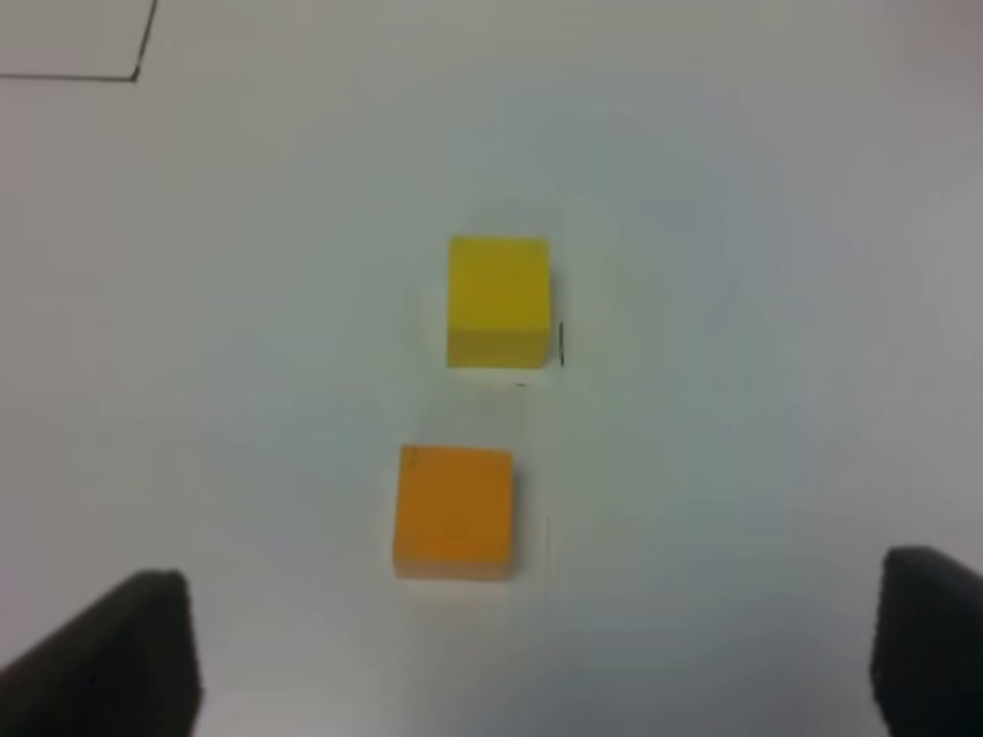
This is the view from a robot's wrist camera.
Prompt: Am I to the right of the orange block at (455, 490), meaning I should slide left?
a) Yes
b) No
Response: a

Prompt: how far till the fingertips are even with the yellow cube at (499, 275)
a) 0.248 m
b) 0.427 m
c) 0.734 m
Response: a

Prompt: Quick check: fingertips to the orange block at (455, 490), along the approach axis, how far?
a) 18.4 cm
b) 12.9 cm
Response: a

